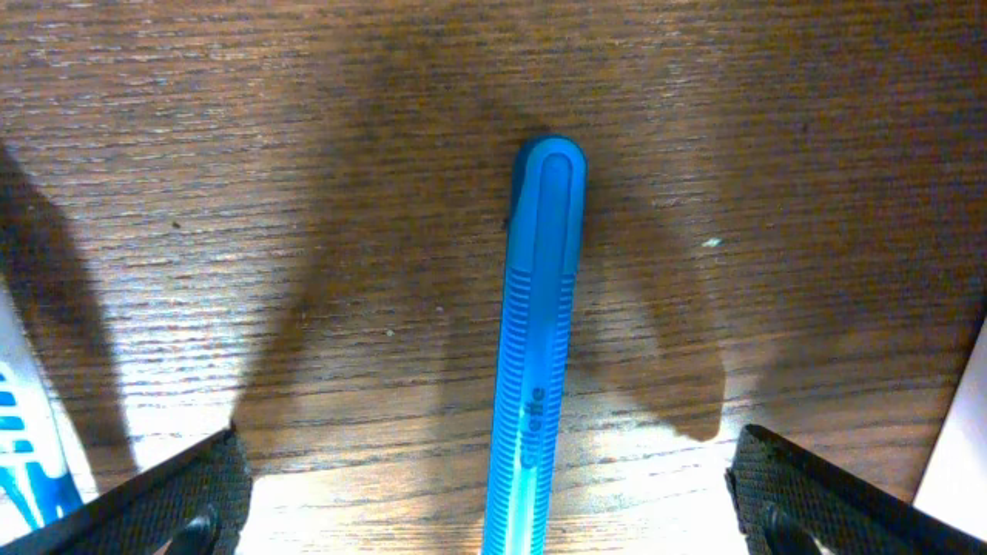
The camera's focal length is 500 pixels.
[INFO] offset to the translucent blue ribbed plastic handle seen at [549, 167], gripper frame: right 0.9 centimetres / up 5.5 centimetres / forward 0.1 centimetres
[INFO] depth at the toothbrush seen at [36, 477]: 8.4 centimetres
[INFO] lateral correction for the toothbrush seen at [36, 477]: left
